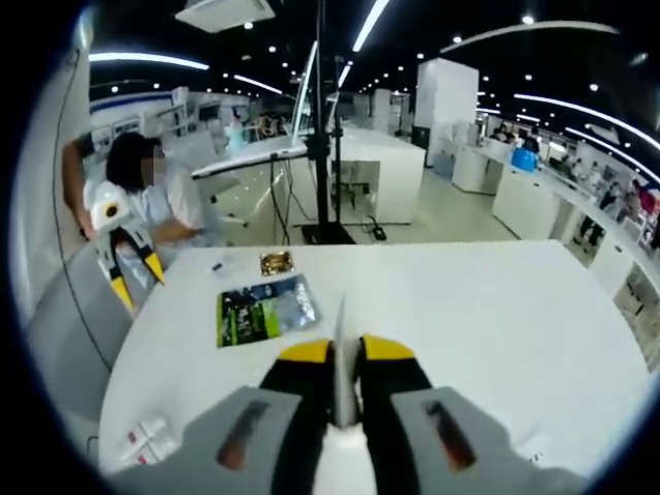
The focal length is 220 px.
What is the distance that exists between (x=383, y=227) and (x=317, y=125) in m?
1.580

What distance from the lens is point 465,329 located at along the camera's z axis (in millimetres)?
261

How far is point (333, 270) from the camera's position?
38.6 centimetres

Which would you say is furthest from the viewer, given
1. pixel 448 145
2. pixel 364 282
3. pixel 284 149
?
pixel 448 145

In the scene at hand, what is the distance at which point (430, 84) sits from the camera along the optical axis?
10.307ft

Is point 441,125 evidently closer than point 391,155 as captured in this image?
No

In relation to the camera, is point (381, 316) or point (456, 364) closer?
point (456, 364)

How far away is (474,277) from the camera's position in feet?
1.163

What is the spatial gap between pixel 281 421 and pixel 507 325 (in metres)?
0.372

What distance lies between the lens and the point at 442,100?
3128 mm

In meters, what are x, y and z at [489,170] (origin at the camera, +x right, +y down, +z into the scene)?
(2.602, -1.267, 2.702)

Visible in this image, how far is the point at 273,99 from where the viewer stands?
15.313ft

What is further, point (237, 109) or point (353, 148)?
point (237, 109)

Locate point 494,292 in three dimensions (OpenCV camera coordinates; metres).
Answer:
(0.304, 0.087, 0.314)

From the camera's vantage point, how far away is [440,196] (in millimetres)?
2770

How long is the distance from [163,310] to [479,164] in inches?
151.86

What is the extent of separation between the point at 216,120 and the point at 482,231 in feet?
19.896

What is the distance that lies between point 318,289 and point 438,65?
4.793 metres

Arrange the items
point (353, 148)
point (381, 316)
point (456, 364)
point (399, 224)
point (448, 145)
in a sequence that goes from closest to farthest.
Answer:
point (456, 364), point (381, 316), point (353, 148), point (399, 224), point (448, 145)

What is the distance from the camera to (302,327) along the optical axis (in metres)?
0.283

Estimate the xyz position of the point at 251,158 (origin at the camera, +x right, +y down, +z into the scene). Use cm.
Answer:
(-17.0, -18.6, 41.4)

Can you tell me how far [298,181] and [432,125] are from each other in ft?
11.124

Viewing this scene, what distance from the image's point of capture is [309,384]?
0.071m
